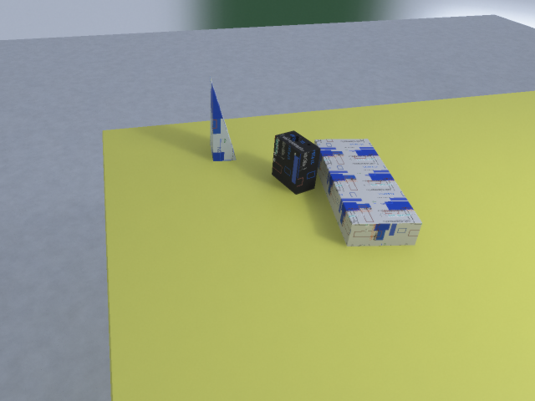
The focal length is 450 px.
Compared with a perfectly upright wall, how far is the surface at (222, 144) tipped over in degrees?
0

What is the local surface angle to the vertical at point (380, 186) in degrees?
90

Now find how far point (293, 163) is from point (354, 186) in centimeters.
10.4

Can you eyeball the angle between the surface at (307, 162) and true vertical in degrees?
0

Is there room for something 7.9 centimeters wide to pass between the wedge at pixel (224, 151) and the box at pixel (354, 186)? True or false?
True

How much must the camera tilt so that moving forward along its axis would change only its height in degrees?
55

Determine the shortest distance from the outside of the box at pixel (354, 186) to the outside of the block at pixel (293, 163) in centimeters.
1.6

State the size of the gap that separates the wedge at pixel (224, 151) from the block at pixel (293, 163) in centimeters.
8.1

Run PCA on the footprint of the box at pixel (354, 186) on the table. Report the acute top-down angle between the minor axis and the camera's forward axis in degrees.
83

